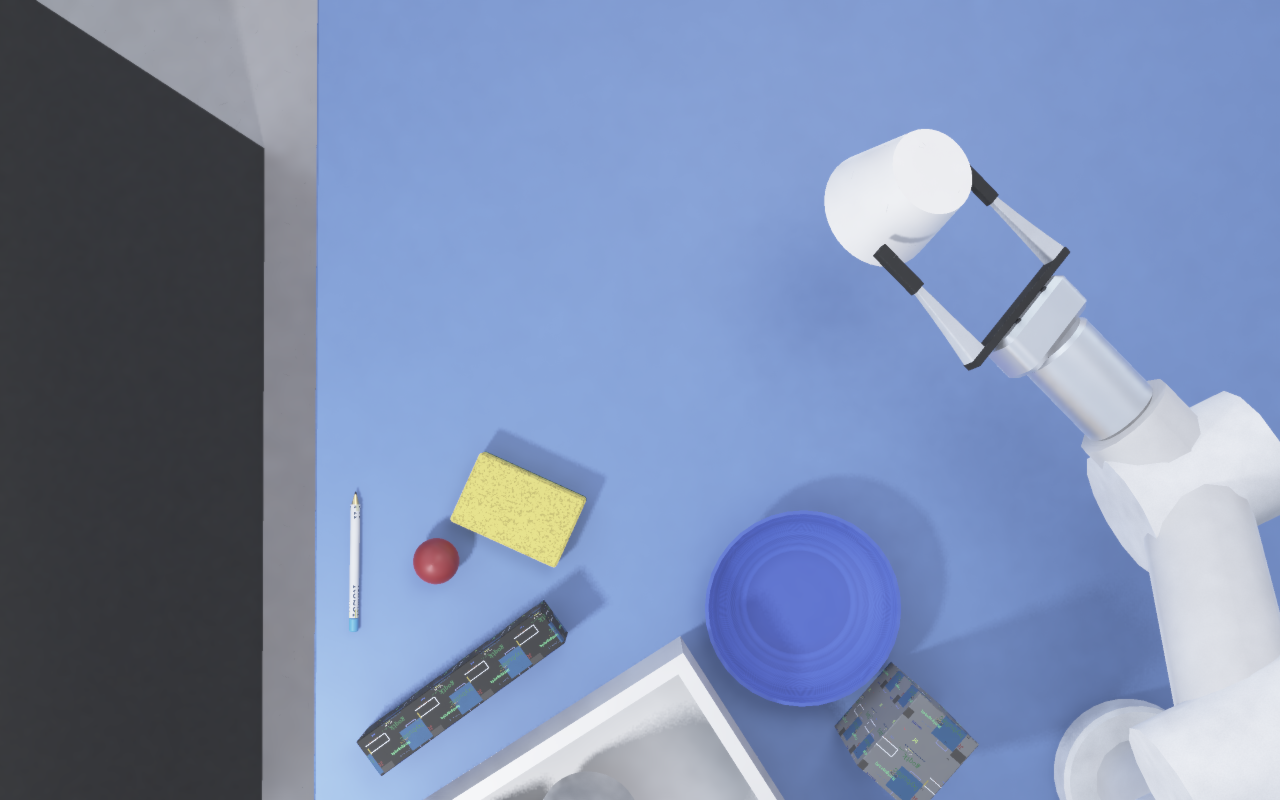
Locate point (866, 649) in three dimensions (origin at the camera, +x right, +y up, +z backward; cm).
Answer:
(19.6, -21.6, -113.4)

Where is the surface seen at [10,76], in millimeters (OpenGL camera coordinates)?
(-593, 305, -1232)

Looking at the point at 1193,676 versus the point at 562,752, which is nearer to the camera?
the point at 1193,676

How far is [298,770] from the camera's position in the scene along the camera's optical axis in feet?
6.796

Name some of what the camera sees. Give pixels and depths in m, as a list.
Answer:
- box [462,688]: 1.104 m
- pen [354,565]: 1.145 m

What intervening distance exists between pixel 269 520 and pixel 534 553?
1066 mm

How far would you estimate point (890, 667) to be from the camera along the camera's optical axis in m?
1.142

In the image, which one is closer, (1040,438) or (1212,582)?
(1212,582)

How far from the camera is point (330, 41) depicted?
3.773ft

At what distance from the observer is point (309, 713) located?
81.53 inches

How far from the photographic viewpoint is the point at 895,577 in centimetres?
111.6

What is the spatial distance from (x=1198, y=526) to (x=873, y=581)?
31.5 cm

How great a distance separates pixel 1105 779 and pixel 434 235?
0.738 meters

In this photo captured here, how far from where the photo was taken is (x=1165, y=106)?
1150 millimetres

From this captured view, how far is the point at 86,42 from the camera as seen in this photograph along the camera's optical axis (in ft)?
4.595

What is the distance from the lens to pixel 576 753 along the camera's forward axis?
1151 millimetres

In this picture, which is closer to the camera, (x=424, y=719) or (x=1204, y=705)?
(x=1204, y=705)

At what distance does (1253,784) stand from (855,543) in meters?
0.422
